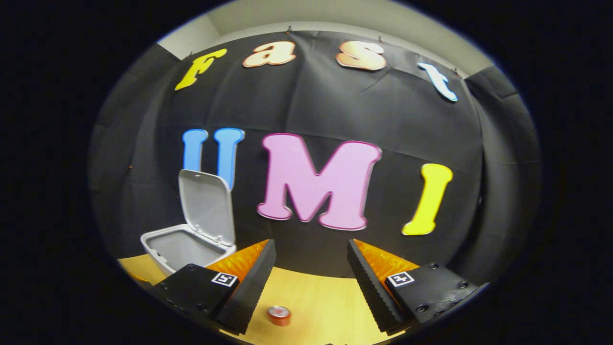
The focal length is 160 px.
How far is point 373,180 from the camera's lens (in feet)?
1.436

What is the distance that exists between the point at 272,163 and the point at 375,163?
31.6 centimetres

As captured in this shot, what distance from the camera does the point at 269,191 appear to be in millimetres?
470

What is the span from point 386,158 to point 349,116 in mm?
186

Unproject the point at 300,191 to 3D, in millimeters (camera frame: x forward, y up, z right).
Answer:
(458, -53, -21)

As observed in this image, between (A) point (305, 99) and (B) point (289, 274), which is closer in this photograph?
(A) point (305, 99)

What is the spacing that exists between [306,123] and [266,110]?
5.95 inches

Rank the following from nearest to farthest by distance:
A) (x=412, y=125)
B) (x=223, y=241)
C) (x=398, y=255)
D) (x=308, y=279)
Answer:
(x=223, y=241)
(x=412, y=125)
(x=398, y=255)
(x=308, y=279)

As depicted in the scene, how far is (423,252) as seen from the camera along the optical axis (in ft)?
1.452

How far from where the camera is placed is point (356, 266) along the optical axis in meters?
0.105

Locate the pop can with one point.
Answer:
[279,315]

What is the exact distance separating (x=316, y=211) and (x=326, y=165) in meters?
0.163

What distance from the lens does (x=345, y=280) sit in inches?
20.78

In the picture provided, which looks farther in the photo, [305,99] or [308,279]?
[308,279]

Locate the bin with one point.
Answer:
[184,247]

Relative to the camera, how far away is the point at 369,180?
0.438m

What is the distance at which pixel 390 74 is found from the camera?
412 millimetres

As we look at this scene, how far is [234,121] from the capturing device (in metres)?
0.469

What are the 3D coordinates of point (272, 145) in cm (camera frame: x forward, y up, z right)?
(45.2, 10.6, -10.8)
